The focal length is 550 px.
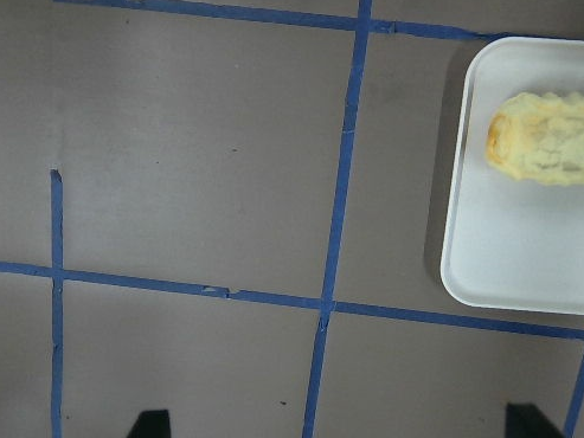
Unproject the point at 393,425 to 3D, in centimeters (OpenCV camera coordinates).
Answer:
(9.5, 19.4, 51.6)

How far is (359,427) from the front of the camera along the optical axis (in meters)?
0.519

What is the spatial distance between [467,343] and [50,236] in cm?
38.5

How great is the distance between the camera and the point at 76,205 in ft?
1.589

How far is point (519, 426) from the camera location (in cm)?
13.5

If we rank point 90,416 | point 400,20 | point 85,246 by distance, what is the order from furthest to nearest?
point 90,416, point 85,246, point 400,20

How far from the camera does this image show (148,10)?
44.1 cm

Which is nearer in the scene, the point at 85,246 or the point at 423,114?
the point at 423,114

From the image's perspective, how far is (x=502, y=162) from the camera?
1.386ft

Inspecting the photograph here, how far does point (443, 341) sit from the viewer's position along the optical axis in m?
0.492

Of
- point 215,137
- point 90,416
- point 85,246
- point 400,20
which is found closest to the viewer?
point 400,20

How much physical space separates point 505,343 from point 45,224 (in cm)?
42.2

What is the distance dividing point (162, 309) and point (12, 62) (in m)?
0.246

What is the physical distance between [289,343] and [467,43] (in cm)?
29.7

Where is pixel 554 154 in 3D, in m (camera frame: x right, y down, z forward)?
(0.197, -0.048, 0.412)

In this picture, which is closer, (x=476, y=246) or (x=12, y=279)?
(x=476, y=246)

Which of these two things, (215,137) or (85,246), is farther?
(85,246)

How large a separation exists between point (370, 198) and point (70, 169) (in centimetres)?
25.9

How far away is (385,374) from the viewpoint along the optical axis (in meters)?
0.504

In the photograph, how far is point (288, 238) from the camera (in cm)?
47.9

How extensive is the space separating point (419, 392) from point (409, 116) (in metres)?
0.251

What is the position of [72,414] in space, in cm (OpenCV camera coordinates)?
(-21.3, 19.1, 53.6)

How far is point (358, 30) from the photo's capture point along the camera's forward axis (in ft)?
1.427
